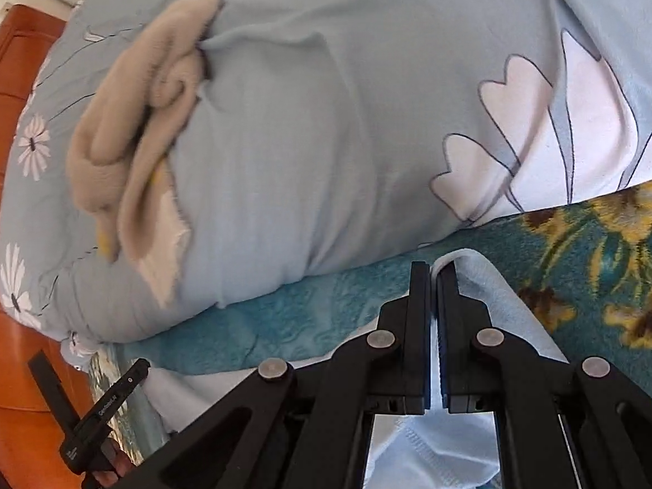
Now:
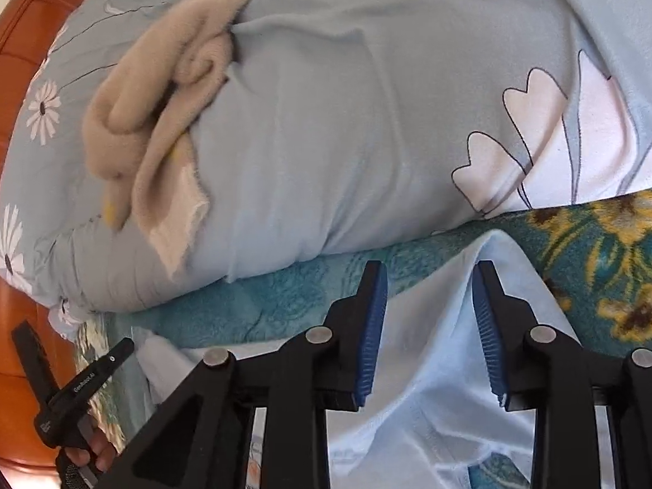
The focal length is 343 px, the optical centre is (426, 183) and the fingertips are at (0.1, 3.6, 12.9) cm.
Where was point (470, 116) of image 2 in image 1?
[445, 117]
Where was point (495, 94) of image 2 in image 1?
[471, 89]
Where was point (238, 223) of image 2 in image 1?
[219, 249]
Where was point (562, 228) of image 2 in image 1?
[559, 230]
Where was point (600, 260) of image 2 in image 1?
[604, 263]
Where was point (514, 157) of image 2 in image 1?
[498, 158]
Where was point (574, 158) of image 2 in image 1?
[566, 153]
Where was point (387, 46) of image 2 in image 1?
[350, 48]
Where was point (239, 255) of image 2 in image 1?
[224, 281]
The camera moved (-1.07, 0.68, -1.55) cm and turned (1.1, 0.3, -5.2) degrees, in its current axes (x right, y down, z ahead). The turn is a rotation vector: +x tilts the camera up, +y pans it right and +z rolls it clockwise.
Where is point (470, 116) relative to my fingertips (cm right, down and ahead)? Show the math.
Same point in image 1: (445, 117)
Lens distortion: small
With the camera's turn undone = (445, 117) rotated by (-1.1, -0.3, 5.2) degrees = (449, 126)
Disparity in x = 449 - 470 = -21 px
Pixels from centre = 449 - 426 = 23 px
Depth = (focal length · move right - pixels from centre · move ahead) / disparity = (343 · (-1.07) - 23 · (-1.55)) / (-21) = (-367.01 - (-35.65)) / (-21) = -331.36 / (-21) = 15.8 cm
Right of the camera = (x - centre x) · depth / focal length = (470 - 426) · 15.8 / 343 = 2.0 cm
Down from the camera = (y - centre y) · depth / focal length = (116 - 183) · 15.8 / 343 = -3.1 cm
Offset = (right, down, depth) - fingertips = (2.0, -3.1, 15.8) - (0.1, 3.6, 12.9) = (1.9, -6.7, 2.9) cm
Between the fingers? no
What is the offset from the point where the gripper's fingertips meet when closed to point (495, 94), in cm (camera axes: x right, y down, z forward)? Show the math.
Same point in image 1: (471, 89)
Lens distortion: too large to triangulate
Estimated depth ≈ 14.6 cm
Right of the camera = (x - centre x) · depth / focal length = (495 - 426) · 14.6 / 343 = 2.9 cm
Down from the camera = (y - centre y) · depth / focal length = (94 - 183) · 14.6 / 343 = -3.8 cm
Offset = (right, down, depth) - fingertips = (2.9, -3.8, 14.6) - (0.1, 3.6, 12.9) = (2.8, -7.4, 1.7) cm
Between the fingers? no
